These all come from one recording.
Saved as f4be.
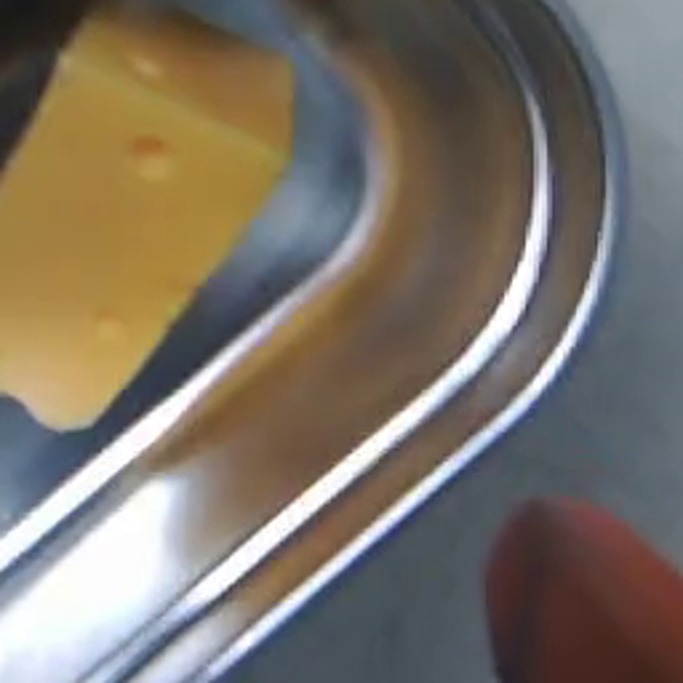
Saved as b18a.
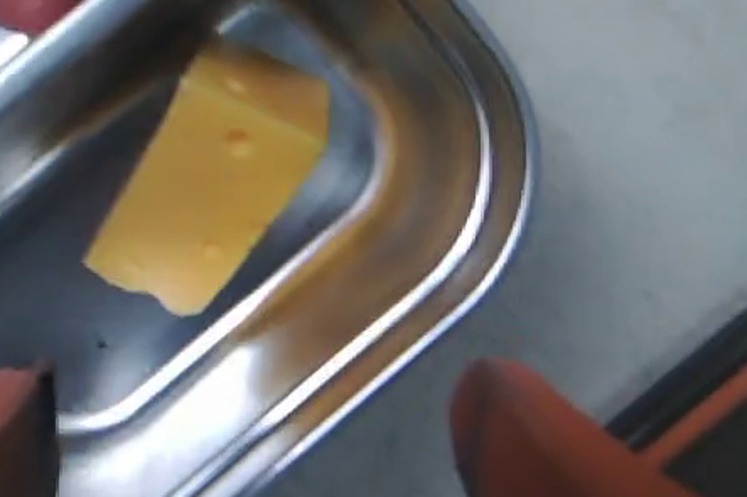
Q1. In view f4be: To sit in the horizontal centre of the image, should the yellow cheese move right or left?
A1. right

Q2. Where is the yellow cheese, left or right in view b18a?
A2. left

